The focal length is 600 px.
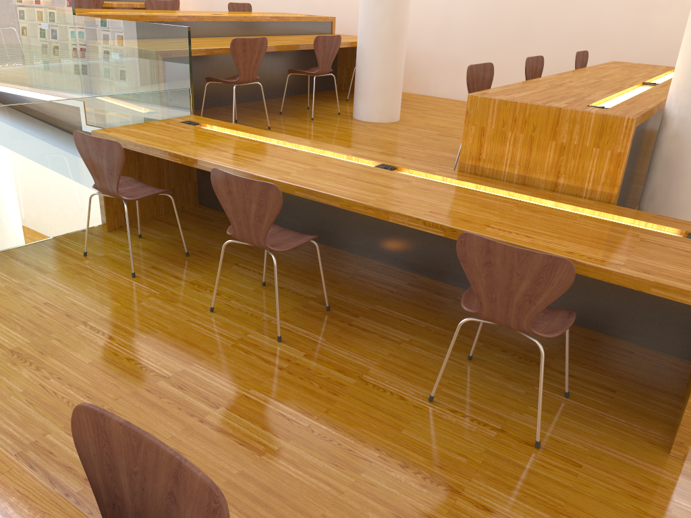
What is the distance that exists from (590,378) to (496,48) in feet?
15.6

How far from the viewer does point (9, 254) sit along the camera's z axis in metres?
3.23

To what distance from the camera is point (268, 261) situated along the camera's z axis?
3339 mm

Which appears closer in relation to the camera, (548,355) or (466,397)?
(466,397)

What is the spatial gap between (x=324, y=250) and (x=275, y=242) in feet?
3.00

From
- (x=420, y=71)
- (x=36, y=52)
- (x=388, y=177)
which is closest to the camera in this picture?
(x=388, y=177)

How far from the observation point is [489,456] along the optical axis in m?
2.00

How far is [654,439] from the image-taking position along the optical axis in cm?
213

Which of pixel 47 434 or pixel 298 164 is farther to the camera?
pixel 298 164

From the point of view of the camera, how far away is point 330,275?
322 cm

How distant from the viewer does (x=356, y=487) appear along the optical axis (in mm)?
1838

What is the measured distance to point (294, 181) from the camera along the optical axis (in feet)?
8.83

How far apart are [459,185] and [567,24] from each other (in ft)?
13.0

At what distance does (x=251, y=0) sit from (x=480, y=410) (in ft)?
23.6

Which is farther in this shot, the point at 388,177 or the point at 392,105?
the point at 392,105

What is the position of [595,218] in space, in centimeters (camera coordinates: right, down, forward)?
(102, -17, 245)

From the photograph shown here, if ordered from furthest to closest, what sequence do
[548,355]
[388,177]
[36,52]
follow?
1. [36,52]
2. [388,177]
3. [548,355]

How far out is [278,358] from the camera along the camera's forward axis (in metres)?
2.46

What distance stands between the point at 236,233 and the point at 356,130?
2579mm

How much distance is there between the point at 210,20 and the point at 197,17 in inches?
5.8

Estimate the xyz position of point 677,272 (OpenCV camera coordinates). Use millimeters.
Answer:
(1101, 44, 1982)

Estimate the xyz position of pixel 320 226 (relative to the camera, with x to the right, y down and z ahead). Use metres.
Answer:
(-0.15, -0.19, 3.59)

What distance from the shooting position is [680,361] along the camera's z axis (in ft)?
8.59
